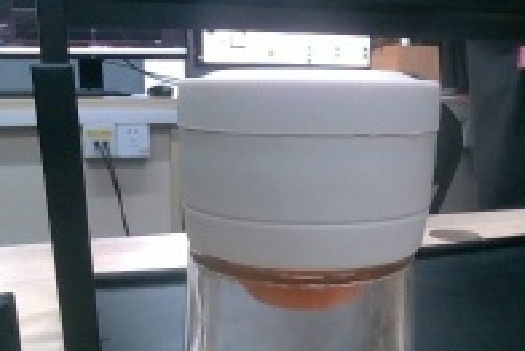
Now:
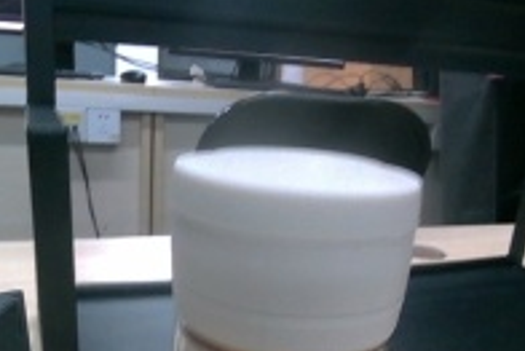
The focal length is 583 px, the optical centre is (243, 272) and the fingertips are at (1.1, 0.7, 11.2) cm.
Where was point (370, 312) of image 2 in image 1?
[393, 217]
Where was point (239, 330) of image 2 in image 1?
[252, 244]
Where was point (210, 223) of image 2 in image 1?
[215, 130]
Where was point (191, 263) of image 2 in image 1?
[198, 178]
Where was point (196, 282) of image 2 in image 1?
[204, 198]
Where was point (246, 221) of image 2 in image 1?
[252, 121]
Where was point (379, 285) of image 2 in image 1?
[400, 188]
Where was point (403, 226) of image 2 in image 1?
[422, 123]
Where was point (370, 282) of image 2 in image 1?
[391, 184]
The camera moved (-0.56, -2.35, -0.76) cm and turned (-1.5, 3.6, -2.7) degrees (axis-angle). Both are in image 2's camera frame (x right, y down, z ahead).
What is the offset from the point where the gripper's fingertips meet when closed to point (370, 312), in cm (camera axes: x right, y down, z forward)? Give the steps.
Same point in image 1: (393, 217)
Lens distortion: small
Corrected for the turn = (393, 217) rotated by (1.5, -3.6, 2.7) degrees = (358, 209)
Shift in y = 209 - 312 = -103 px
Pixels from centre = 209 - 272 = -63 px
Depth = (focal length · move down - pixels from centre · move ahead) / shift = (583 · (-2.35) - (-63) · (-0.76)) / (-103) = (-1370.05 - 47.88) / (-103) = -1417.93 / (-103) = 13.8 cm
Right of the camera = (x - centre x) · depth / focal length = (370 - 243) · 13.8 / 583 = 3.0 cm
Down from the camera = (y - centre y) · depth / focal length = (312 - 272) · 13.8 / 583 = 0.9 cm
Offset = (right, down, depth) - fingertips = (3.0, 0.9, 13.8) - (1.1, 0.7, 11.2) = (1.9, 0.2, 2.6) cm
Is that point where the fingertips would close? no
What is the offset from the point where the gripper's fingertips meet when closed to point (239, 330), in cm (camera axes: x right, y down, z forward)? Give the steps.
Same point in image 1: (252, 244)
Lens distortion: small
Corrected for the turn = (252, 244) rotated by (1.5, -3.6, 2.7) degrees = (217, 228)
Shift in y = 228 - 330 = -102 px
Pixels from centre = 228 - 272 = -44 px
Depth = (focal length · move down - pixels from centre · move ahead) / shift = (583 · (-2.35) - (-44) · (-0.76)) / (-102) = (-1370.05 - 33.44) / (-102) = -1403.49 / (-102) = 13.8 cm
Right of the camera = (x - centre x) · depth / focal length = (239 - 243) · 13.8 / 583 = -0.1 cm
Down from the camera = (y - centre y) · depth / focal length = (330 - 272) · 13.8 / 583 = 1.4 cm
Offset = (right, down, depth) - fingertips = (-0.1, 1.4, 13.8) - (1.1, 0.7, 11.2) = (-1.2, 0.7, 2.6) cm
Is that point where the fingertips would close? no
